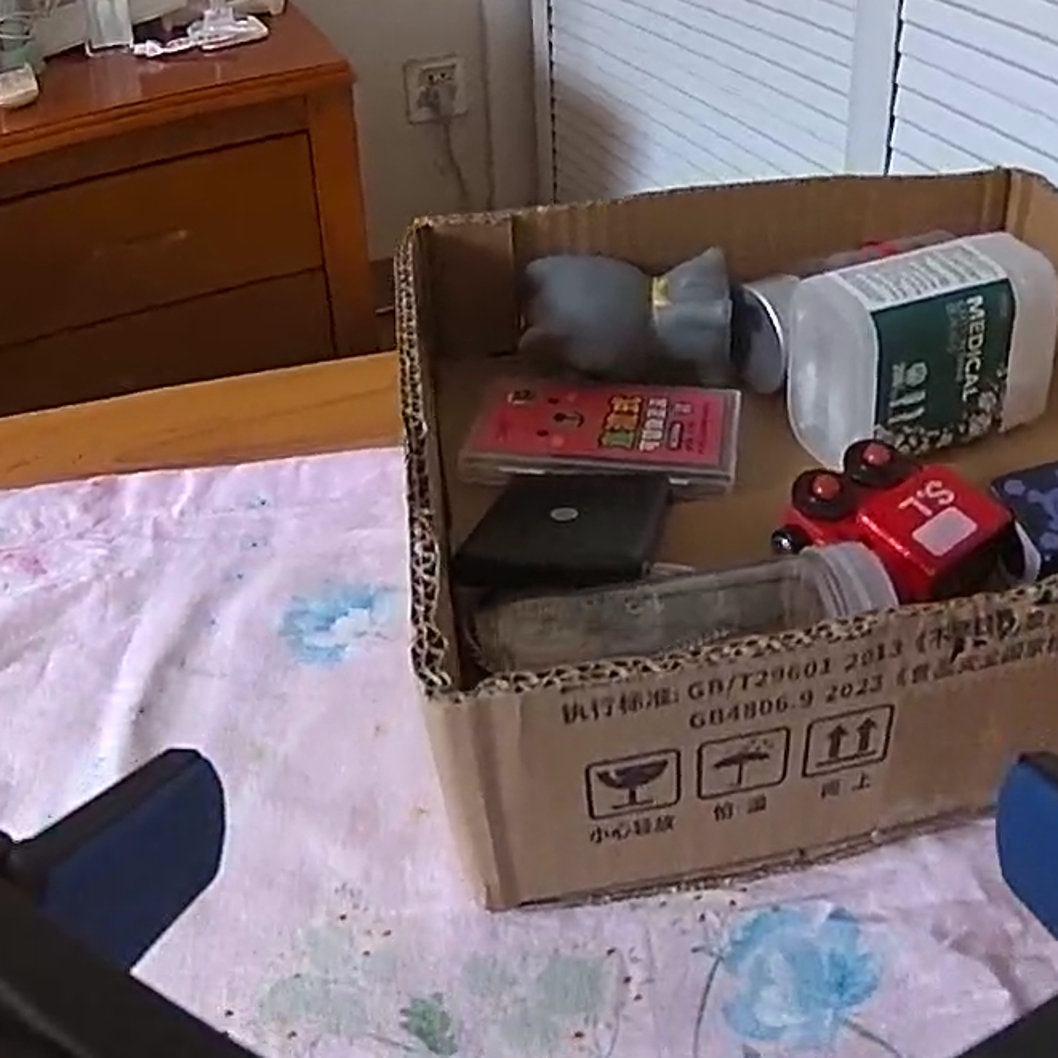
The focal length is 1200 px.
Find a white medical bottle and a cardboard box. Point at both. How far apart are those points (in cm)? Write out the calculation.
White medical bottle: at (930, 348), depth ≈ 35.9 cm
Cardboard box: at (833, 737), depth ≈ 25.2 cm
Gap in the image plane ≈ 10.9 cm
Depth gap = 35.9 - 25.2 = 10.7 cm
Total distance = √(gap in the image plane² + depth gap²) = √(10.9² + 10.7²) = 15.3 cm
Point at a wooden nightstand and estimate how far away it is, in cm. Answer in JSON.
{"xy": [157, 224], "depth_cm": 106.7}
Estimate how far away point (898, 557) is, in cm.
30.9
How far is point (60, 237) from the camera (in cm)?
102.7
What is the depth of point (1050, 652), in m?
0.252
